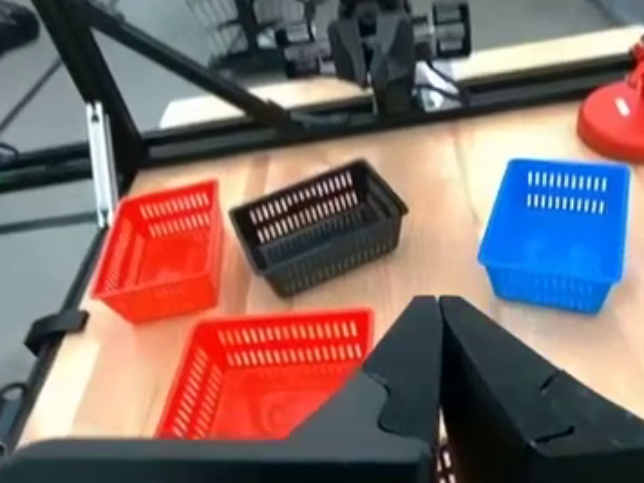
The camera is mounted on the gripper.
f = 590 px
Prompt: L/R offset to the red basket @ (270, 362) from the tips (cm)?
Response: Just about 10.4 centimeters to the left.

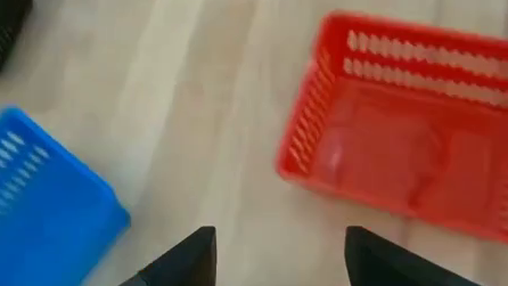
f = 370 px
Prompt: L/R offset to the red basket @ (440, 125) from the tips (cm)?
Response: Just about 12.4 centimeters to the right.

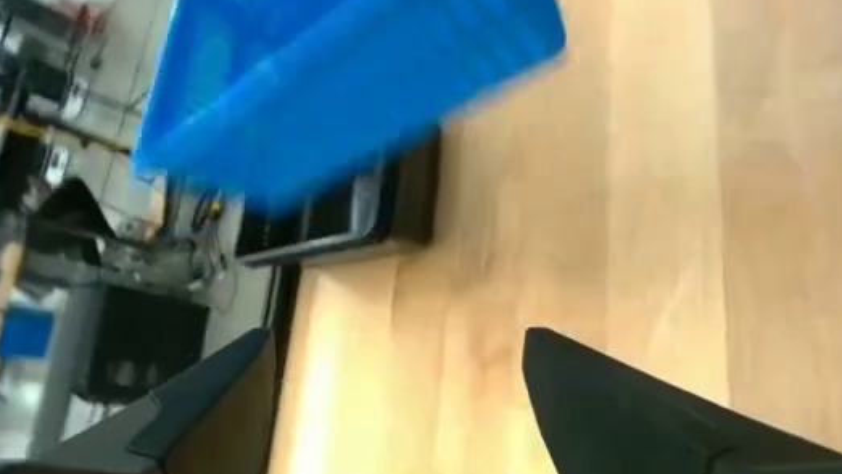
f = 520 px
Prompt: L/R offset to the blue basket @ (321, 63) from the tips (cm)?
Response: Just about 1.9 centimeters to the left.

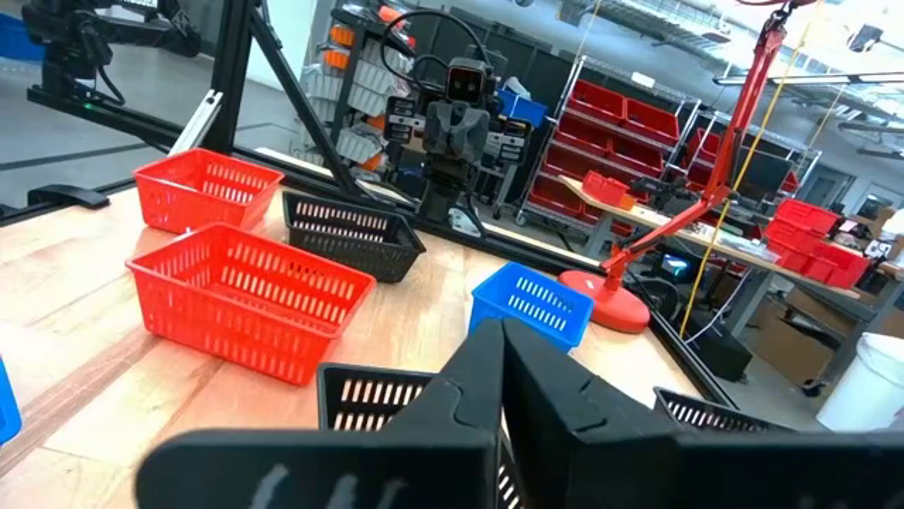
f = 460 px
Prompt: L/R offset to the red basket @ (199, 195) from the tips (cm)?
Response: Just about 26.2 centimeters to the left.

